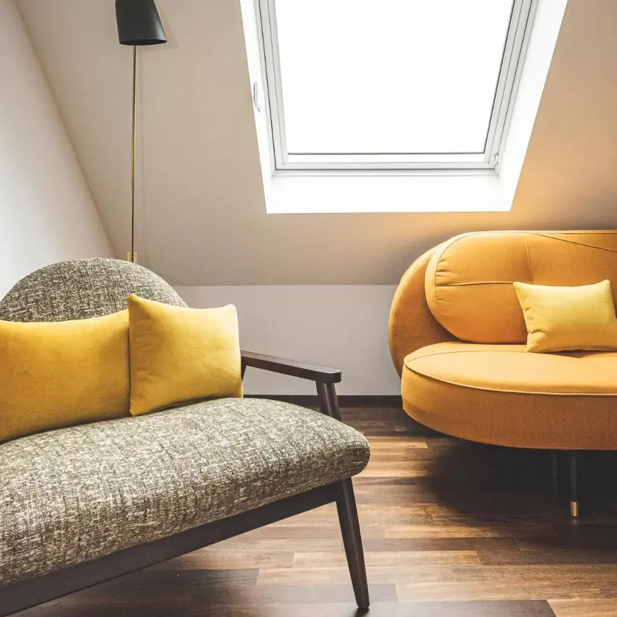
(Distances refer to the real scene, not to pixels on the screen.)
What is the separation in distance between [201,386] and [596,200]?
6.94 ft

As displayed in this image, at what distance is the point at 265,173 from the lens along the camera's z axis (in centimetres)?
292

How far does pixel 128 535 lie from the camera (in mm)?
1304

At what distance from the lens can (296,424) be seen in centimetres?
160

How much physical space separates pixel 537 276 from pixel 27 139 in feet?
7.02

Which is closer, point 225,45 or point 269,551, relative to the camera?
point 269,551

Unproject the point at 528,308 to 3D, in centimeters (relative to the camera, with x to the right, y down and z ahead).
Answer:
(90, 0, 255)

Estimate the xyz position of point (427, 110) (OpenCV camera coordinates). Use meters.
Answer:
(0.58, -0.96, 3.01)

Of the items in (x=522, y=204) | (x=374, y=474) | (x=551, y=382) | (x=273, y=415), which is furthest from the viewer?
(x=522, y=204)

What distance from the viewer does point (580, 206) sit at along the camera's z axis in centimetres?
295

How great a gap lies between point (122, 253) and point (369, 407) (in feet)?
4.83

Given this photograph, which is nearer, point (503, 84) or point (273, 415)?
point (273, 415)

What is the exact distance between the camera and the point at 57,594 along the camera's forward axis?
127cm

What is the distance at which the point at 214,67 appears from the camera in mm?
2472

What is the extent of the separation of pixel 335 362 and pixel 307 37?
5.25ft

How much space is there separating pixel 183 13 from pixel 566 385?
1.88 metres

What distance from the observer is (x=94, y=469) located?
138 centimetres

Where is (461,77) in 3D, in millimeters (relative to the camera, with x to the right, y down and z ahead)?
(714, -1081, 2893)

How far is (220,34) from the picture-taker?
237cm

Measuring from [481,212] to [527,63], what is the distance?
69 centimetres

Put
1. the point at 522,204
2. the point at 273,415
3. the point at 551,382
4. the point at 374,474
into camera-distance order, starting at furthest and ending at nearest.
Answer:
the point at 522,204 > the point at 374,474 > the point at 551,382 > the point at 273,415

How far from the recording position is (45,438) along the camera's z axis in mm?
1595

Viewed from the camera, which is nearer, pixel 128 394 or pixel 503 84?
pixel 128 394
